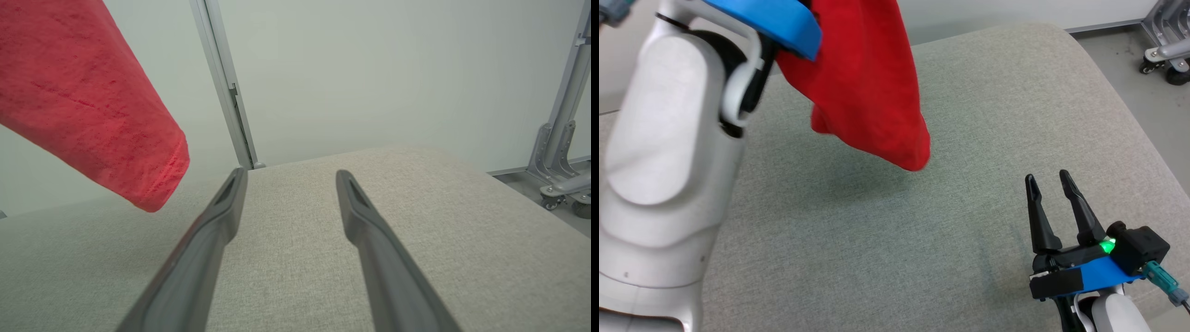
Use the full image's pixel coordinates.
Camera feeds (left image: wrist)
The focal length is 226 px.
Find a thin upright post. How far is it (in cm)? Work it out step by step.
Pixel: (226, 87)
Edges: (215, 86), (237, 80)
Size in the image = √((237 − 215)² + (86 − 80)²) = 23 px
True size ≈ 6.6 cm
Depth = focal length × true size ÷ size in the image = 226 × 6.6 ÷ 23 = 64.9 cm
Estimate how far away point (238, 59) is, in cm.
60.4
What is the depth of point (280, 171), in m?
0.429
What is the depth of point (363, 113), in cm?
68.3
